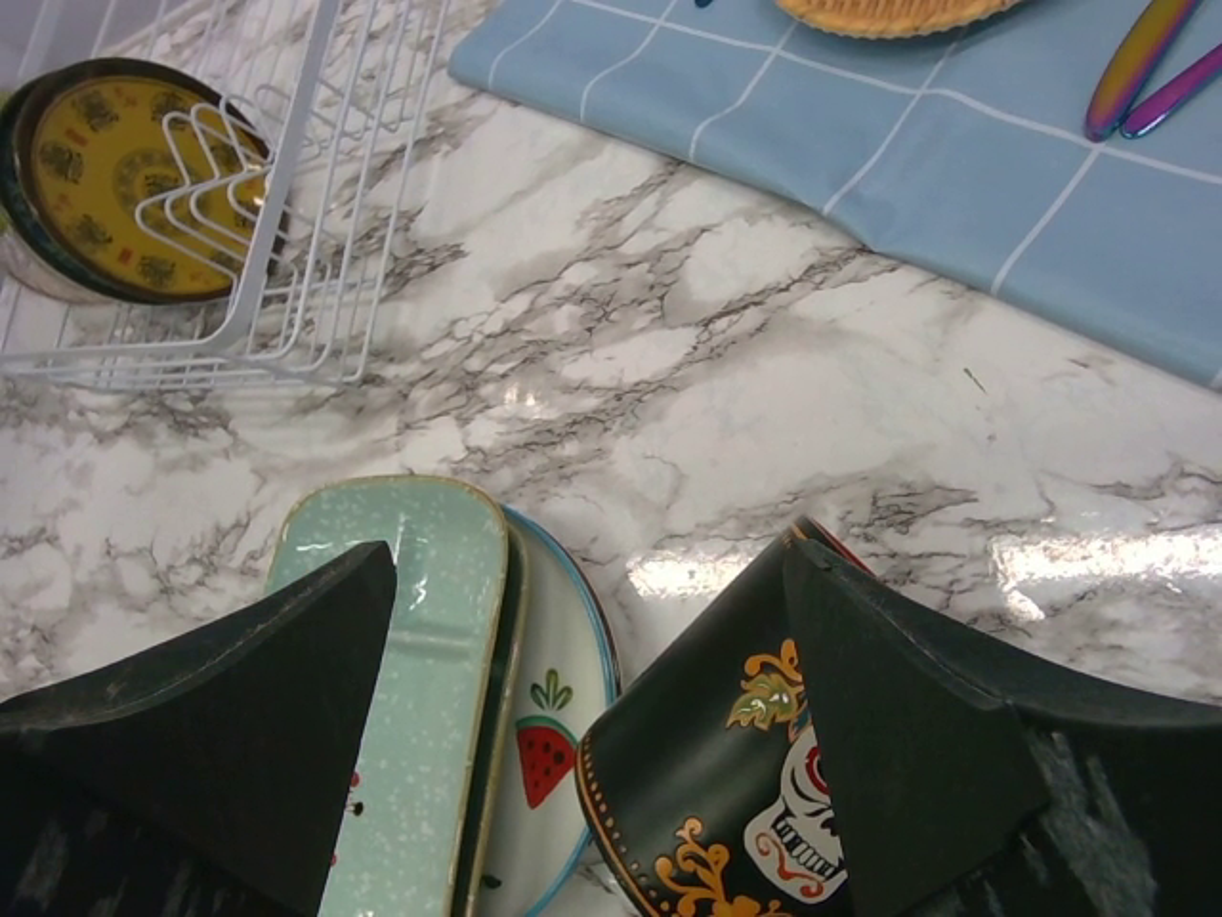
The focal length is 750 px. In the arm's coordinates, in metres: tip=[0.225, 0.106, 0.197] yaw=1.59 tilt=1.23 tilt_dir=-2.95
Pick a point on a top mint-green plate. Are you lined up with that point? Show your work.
Top mint-green plate: at (443, 530)
Spot straight below the gripper: (732, 613)
Gap right in the image ≈ -0.148 m
Gap up in the image ≈ 0.051 m
Image right, in the arm's axes = (cos(yaw), sin(yaw)) = (cos(1.59), sin(1.59)) = (-0.019, 1.000)
Image up, in the arm's axes = (-sin(yaw), cos(yaw)) = (-1.000, -0.019)
Move = gap right * image right + gap up * image up = -0.148 * (-0.019, 1.000) + 0.051 * (-1.000, -0.019) = (-0.048, -0.149) m
Goal = tip + move = (0.225, 0.106) + (-0.048, -0.149) = (0.177, -0.043) m
Distance to move = sqrt((-0.048)^2 + (-0.149)^2) = 0.157 m
Lined up (within 0.02 m)? 0.157 >= 0.02, so no
